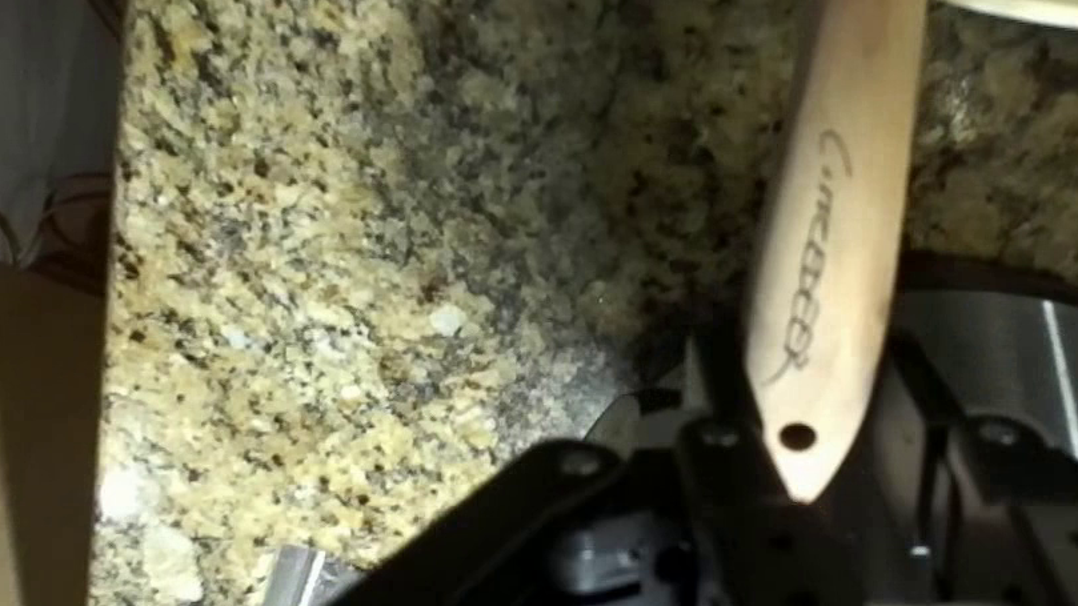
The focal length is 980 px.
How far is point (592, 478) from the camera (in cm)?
11.8
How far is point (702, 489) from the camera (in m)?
0.114
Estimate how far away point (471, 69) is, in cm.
31.1
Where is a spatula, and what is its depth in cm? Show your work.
Location: (842, 156)
Endpoints: (785, 149), (908, 169)
Size in the image = √((908 - 785)² + (169 - 149)²) = 125 px
Real size ≈ 1.9 cm
Distance = focal length · real size / size in the image = 980 · 1.9 / 125 = 14.9 cm
